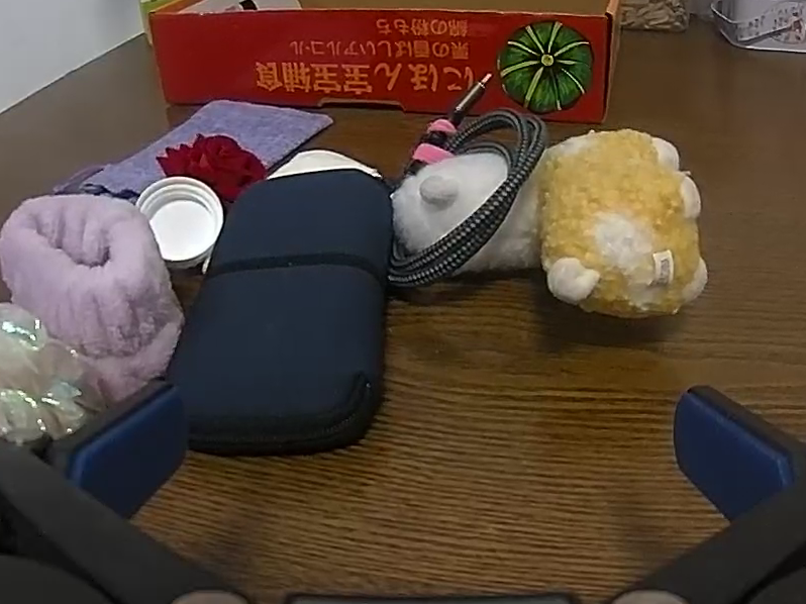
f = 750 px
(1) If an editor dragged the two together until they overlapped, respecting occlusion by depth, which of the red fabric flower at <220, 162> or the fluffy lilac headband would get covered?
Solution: The red fabric flower
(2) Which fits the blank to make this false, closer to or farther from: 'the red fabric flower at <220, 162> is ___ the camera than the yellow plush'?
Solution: Closer to
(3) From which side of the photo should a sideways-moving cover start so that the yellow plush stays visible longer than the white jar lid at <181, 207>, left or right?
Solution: Left
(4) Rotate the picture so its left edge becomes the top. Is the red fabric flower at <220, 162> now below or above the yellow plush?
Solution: Above
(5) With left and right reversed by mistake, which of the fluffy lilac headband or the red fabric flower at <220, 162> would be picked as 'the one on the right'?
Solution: The fluffy lilac headband
